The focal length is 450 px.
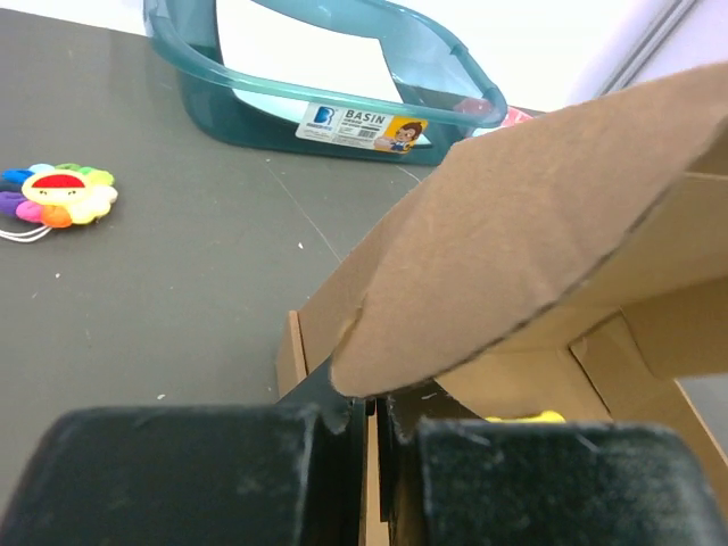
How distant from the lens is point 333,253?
1.234ft

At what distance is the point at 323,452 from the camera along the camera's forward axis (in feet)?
0.14

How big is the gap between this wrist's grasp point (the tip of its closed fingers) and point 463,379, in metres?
0.19

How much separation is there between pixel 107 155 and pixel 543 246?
382 millimetres

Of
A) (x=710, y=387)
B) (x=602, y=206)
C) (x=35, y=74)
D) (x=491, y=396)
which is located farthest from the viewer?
(x=710, y=387)

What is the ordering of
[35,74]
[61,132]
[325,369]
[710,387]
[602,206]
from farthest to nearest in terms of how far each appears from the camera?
[710,387]
[35,74]
[61,132]
[325,369]
[602,206]

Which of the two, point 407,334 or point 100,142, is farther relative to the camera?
point 100,142

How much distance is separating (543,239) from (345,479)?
0.151ft

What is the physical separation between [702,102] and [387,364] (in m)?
0.06

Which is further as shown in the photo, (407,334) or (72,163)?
(72,163)

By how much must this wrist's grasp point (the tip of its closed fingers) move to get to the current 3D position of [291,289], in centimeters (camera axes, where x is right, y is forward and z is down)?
(-6.0, 18.8, -0.7)

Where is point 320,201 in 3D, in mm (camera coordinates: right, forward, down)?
(-46, 409, -66)

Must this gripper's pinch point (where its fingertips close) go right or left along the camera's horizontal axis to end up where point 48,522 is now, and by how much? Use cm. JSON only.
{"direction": "left", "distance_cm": 2.2}

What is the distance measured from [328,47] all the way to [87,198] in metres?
0.34

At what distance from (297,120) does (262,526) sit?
40.2 centimetres

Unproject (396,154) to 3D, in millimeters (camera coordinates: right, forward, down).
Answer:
(28, 472, -127)

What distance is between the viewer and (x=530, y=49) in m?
0.69

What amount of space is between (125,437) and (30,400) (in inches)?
10.31

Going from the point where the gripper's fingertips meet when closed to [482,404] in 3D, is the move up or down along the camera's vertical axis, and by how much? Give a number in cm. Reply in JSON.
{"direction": "down", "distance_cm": 7.3}

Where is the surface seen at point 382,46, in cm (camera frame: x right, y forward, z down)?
(1.7, 58.4, -30.1)

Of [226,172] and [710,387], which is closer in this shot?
[226,172]

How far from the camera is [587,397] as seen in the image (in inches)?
13.49

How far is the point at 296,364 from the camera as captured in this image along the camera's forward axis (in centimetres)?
23.5

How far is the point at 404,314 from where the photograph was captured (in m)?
0.08

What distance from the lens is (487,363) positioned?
336 millimetres

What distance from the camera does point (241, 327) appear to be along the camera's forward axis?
0.994 ft

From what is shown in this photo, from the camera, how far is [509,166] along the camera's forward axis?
79 millimetres
